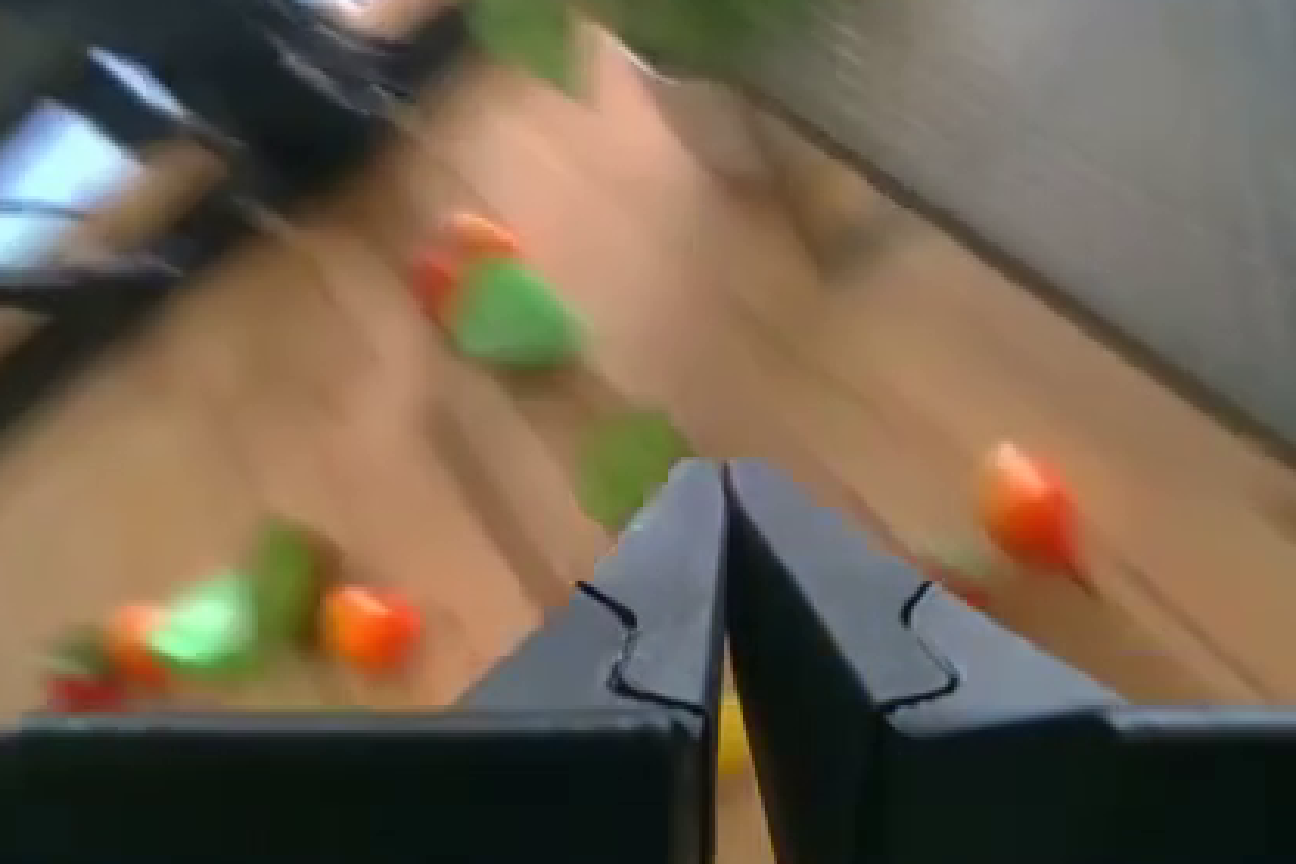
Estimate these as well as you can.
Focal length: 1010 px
- depth of the small orange ball located at (365, 613): 16.8 inches
- width of the small orange ball located at (365, 613): 1.6 inches
